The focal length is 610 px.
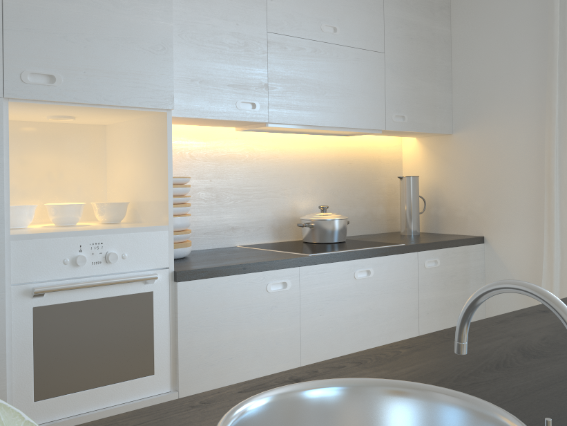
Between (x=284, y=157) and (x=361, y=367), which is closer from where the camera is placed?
(x=361, y=367)

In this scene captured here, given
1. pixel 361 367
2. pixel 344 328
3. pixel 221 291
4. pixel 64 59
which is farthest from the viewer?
pixel 344 328

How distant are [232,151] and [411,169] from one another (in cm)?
134

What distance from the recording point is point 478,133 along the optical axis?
3535mm

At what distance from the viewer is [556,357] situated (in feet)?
3.65

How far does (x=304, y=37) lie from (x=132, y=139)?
993 millimetres

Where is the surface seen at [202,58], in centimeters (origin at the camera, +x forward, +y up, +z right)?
(255, 65, -34)

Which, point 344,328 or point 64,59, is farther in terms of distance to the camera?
point 344,328

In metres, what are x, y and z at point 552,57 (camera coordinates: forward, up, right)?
(3.10, 0.79, 1.37)

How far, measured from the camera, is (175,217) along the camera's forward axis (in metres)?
2.61

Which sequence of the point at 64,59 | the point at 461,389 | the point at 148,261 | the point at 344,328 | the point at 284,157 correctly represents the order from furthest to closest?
the point at 284,157 → the point at 344,328 → the point at 148,261 → the point at 64,59 → the point at 461,389

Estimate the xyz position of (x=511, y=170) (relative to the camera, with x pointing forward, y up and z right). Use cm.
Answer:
(339, 24, 126)

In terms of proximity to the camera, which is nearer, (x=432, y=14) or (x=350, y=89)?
(x=350, y=89)

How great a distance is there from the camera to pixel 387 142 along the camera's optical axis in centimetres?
388

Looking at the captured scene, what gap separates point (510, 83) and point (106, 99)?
7.50 feet

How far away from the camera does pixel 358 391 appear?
3.23 feet

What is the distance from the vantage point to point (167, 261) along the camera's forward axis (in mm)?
2275

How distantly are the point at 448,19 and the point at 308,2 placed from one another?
3.70 ft

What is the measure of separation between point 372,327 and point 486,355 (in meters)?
1.85

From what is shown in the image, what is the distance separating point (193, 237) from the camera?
2998 millimetres

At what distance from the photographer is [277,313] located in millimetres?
2587

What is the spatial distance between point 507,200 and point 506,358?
248 cm

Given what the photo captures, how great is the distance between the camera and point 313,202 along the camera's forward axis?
11.5 feet
